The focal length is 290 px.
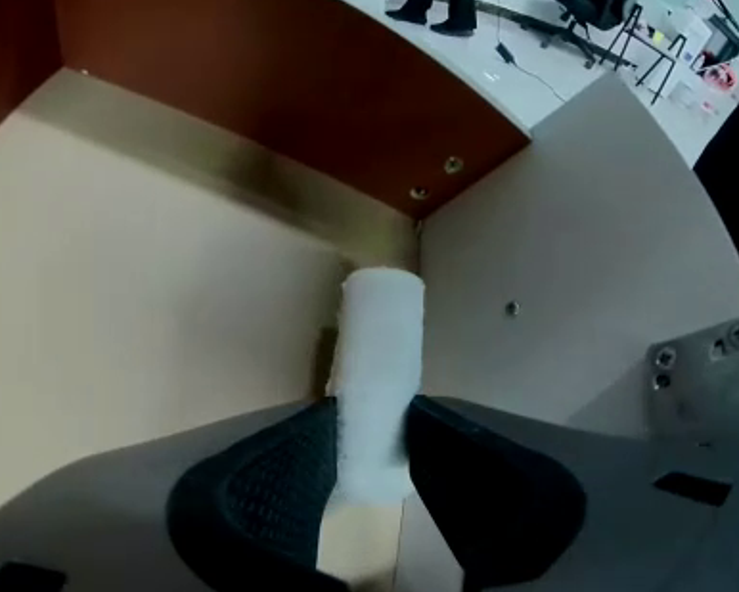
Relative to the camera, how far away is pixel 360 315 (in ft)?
0.353

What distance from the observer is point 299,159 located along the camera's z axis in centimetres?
17.0

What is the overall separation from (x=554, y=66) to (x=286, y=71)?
242.9 cm

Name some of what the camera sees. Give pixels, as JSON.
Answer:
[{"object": "open desk drawer", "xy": [102, 326]}]

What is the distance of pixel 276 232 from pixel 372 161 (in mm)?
74

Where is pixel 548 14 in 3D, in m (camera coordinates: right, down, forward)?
(1.514, -2.290, 1.503)

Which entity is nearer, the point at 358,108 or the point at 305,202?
the point at 358,108

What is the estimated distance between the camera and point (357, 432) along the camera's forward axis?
10.3 centimetres

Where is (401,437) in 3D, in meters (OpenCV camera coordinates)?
(0.012, 0.053, 0.104)

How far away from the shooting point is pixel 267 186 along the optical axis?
0.160 m

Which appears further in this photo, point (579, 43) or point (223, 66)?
point (579, 43)

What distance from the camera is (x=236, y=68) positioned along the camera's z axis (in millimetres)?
115

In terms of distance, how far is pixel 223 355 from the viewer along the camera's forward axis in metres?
0.138

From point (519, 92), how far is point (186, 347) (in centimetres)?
187.1

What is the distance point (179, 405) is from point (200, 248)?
0.079 m

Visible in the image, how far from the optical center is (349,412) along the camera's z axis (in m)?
0.104

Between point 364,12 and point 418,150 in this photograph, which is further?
point 418,150

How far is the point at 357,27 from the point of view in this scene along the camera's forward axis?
0.098m
